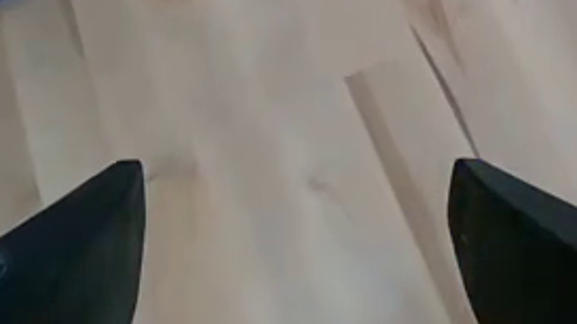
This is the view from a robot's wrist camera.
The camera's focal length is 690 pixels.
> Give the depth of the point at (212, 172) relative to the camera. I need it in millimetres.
About 362 millimeters.
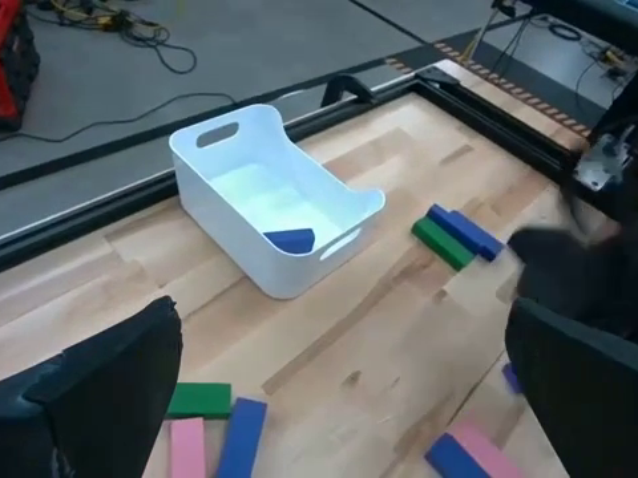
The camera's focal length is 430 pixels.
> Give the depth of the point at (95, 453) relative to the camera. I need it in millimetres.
About 68 millimeters.
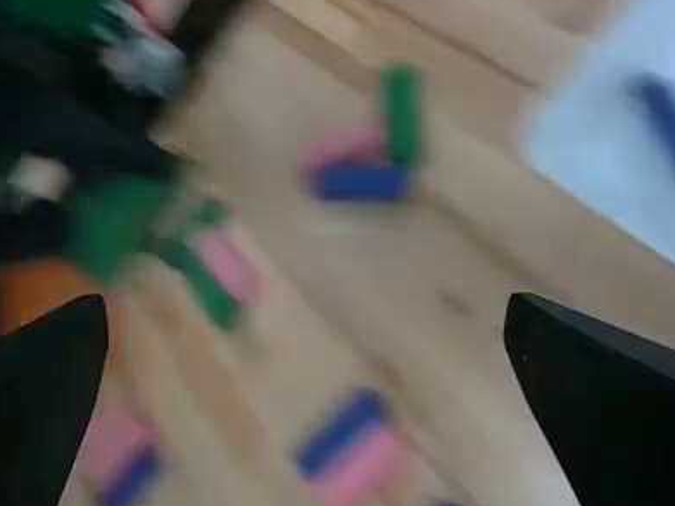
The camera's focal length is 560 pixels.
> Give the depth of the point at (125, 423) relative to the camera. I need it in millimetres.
About 501 millimeters.
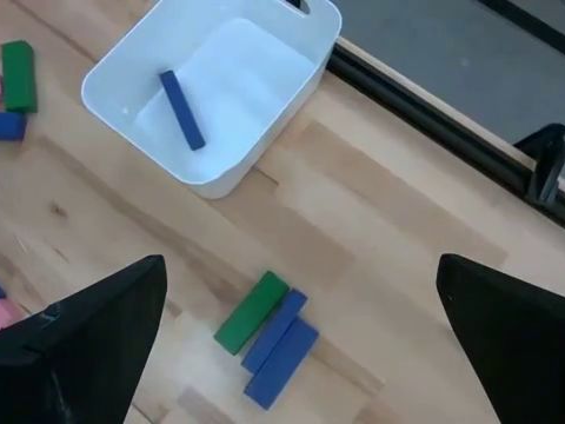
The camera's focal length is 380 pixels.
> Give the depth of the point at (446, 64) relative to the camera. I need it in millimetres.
About 1353 millimeters.
